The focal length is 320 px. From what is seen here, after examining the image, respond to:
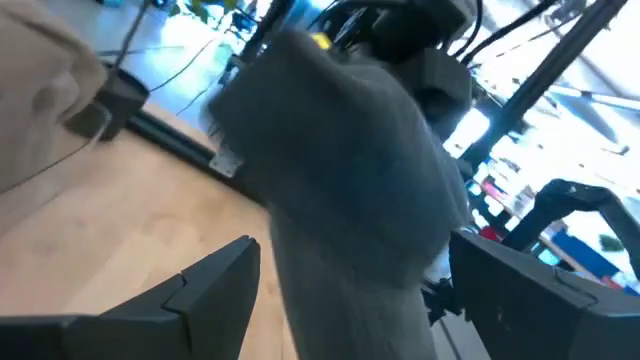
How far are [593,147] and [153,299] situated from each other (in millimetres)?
5244

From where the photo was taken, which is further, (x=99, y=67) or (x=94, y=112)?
(x=94, y=112)

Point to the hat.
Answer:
(349, 171)

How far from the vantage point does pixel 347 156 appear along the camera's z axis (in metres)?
0.10

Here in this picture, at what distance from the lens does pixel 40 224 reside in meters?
0.35

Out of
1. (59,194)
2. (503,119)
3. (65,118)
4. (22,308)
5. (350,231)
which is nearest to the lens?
(350,231)

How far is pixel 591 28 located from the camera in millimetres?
591

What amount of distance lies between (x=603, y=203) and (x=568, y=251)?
282.2 centimetres

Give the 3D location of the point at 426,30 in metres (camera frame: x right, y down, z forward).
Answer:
(0.085, -0.126, 0.264)

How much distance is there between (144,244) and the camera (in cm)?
42.0

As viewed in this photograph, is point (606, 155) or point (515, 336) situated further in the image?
point (606, 155)

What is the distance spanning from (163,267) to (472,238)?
40.9 centimetres

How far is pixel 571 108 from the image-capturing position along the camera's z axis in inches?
163.44

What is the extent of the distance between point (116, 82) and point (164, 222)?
253mm

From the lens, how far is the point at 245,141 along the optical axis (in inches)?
4.00

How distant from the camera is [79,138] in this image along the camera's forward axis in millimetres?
407

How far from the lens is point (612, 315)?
0.05m

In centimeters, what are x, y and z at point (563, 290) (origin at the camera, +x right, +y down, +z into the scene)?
(4.8, 2.1, 6.4)
